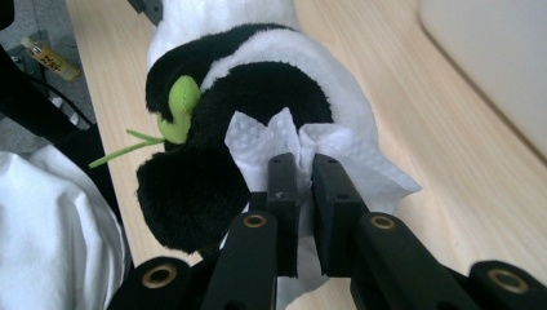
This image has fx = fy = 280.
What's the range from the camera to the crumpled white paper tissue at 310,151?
107 millimetres

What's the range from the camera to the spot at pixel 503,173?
231 millimetres

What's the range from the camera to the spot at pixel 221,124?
132 millimetres

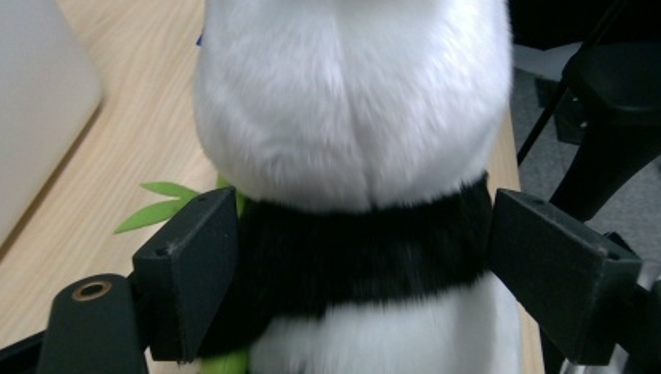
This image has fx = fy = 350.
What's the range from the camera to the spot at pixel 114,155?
269 millimetres

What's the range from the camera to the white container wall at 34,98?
224 millimetres

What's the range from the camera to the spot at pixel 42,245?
227 millimetres

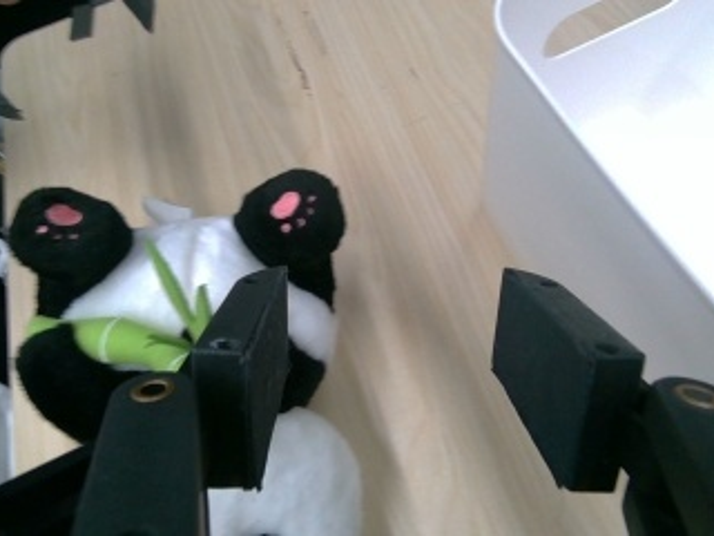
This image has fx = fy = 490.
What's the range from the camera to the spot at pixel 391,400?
281 millimetres

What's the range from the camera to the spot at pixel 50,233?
201 millimetres

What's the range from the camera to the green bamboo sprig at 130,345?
194 millimetres

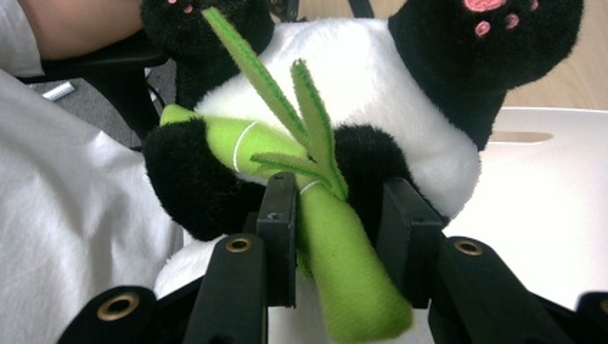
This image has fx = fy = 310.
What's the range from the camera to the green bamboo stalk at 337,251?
81 millimetres

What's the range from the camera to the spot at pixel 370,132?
100 millimetres

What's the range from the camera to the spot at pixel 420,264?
75 millimetres

